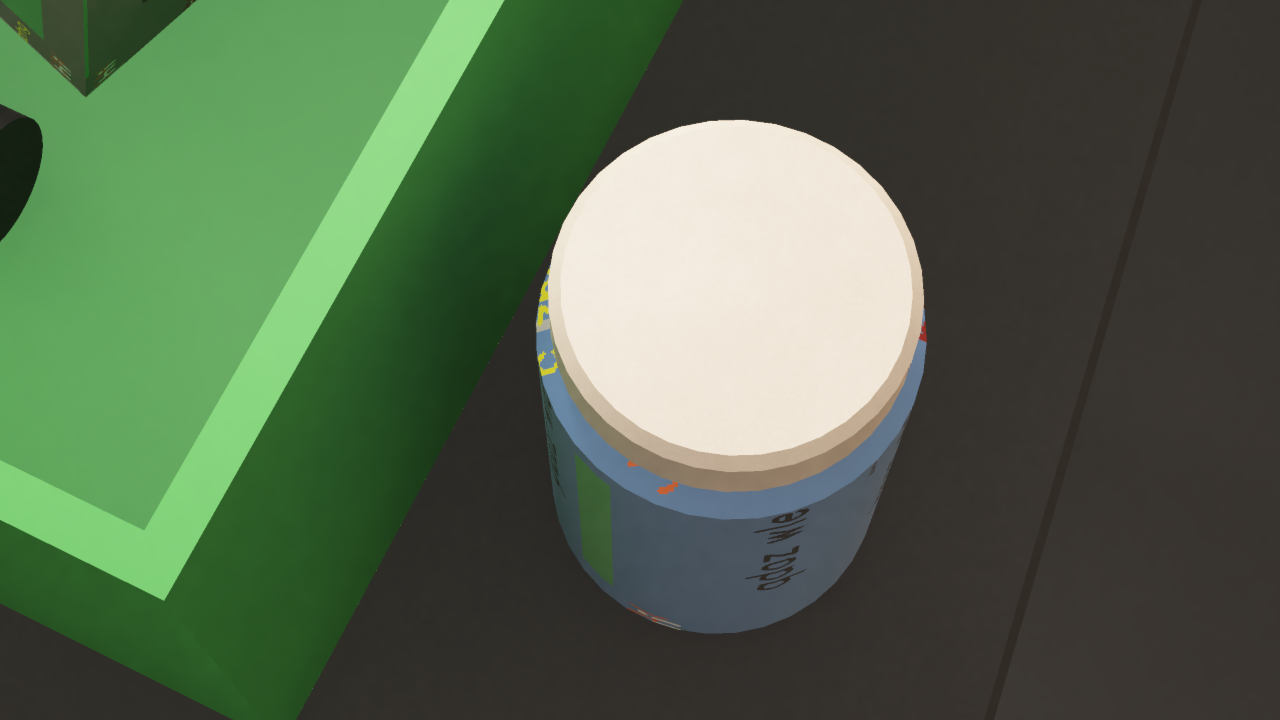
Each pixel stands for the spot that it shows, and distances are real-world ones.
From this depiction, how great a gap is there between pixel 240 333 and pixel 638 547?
0.113m

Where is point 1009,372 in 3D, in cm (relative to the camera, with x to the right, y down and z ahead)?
(7.5, 0.3, 47.2)

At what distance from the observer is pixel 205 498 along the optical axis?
0.339 meters

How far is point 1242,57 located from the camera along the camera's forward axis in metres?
1.273

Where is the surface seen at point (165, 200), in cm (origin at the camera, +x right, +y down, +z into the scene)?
(-9.8, -3.3, 48.1)

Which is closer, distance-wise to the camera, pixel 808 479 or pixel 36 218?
pixel 808 479

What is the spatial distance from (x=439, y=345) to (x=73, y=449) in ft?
0.285

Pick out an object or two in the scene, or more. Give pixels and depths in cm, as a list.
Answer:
- jar (726,371): 35.6 cm

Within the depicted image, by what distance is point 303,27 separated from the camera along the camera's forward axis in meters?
0.494

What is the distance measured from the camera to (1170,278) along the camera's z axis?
1.231 meters

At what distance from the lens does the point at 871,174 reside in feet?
1.596

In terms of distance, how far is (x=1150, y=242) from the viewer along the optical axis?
1237 millimetres

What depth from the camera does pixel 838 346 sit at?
1.174 ft

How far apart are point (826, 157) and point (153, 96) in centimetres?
17.9

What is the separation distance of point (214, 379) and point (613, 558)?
0.099 meters

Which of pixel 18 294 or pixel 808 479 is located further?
pixel 18 294

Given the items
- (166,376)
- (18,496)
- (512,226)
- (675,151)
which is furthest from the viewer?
(166,376)

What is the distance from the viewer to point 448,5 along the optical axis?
365mm
